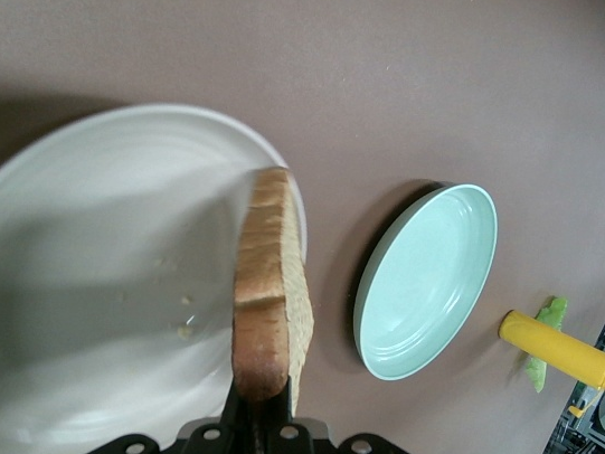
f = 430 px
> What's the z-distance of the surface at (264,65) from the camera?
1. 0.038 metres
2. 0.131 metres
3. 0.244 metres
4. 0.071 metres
3
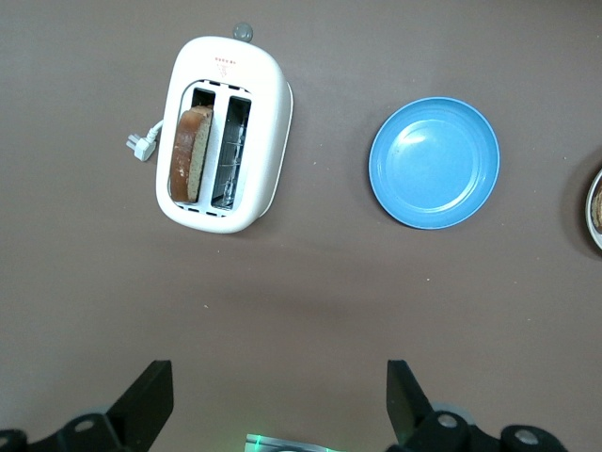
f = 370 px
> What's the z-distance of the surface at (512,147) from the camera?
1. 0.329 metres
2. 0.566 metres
2
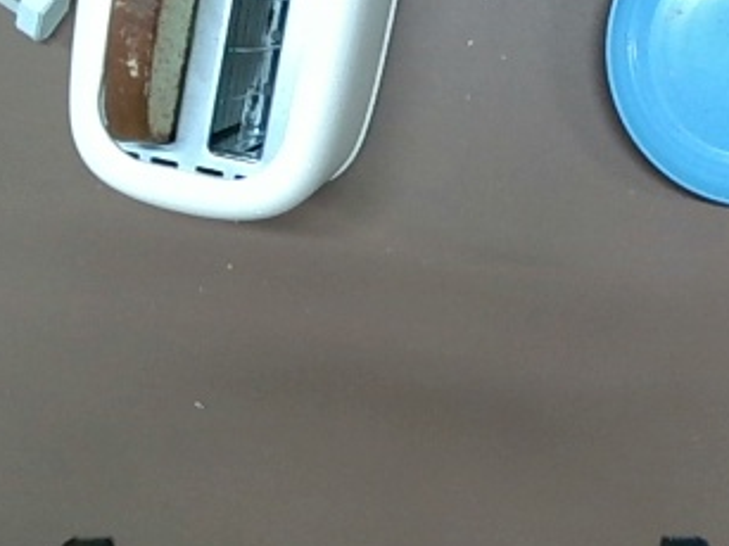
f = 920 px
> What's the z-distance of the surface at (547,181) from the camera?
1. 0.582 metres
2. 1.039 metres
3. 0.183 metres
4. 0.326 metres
1
